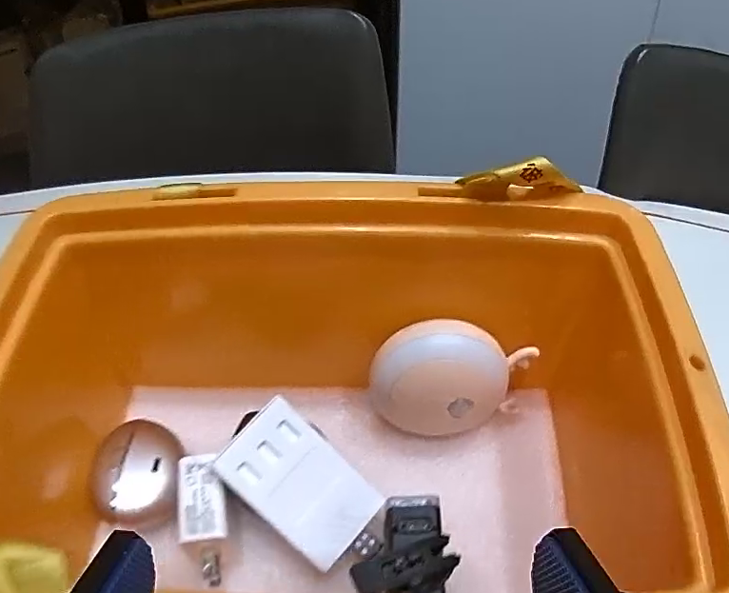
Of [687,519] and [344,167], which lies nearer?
[687,519]

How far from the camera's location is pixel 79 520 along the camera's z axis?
0.860 feet

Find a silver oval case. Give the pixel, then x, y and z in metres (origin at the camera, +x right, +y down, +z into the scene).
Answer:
[139,472], at (-0.114, 0.086, 0.271)

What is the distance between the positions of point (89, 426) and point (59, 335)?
0.059 m

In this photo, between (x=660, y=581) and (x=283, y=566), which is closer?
(x=660, y=581)

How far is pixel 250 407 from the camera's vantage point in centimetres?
33.2

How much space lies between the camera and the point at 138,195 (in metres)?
0.260

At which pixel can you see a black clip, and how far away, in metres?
(410, 548), 0.243 metres

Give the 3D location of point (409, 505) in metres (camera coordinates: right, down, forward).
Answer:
(0.022, 0.100, 0.270)

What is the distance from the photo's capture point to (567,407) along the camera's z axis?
11.70 inches

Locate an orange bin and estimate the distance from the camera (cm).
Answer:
(705, 453), 16.8 cm

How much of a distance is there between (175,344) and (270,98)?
321 millimetres

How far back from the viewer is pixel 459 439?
1.043 feet

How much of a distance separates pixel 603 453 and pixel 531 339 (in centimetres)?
7.4

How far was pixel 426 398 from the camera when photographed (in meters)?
0.284

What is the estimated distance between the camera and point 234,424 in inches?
12.86

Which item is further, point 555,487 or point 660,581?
point 555,487

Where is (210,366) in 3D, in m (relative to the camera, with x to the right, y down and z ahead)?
(-0.088, 0.039, 0.326)

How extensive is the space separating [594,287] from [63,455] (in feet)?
0.880

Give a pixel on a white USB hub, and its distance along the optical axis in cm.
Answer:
(301, 496), 26.1 cm

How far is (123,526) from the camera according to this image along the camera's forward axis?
26.6 centimetres

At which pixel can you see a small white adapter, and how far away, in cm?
[201,501], 25.4 cm
